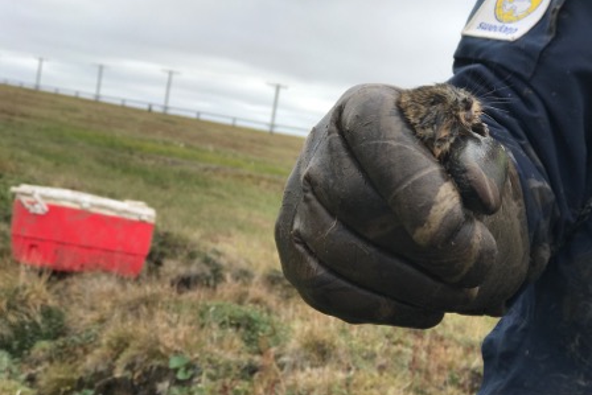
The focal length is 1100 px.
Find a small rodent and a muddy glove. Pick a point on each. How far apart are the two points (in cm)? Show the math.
Small rodent: pixel (442, 115), depth ≈ 50.0 cm
Muddy glove: pixel (399, 219), depth ≈ 49.4 cm
Difference in the image plane ≈ 5.1 cm
Depth difference = 50.0 - 49.4 = 0.6 cm
Straight-line distance = √(difference in the image plane² + depth difference²) = √(5.1² + 0.6²) = 5.1 cm
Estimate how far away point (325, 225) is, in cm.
51.6
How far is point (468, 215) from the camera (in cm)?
49.5
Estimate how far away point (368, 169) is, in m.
0.493
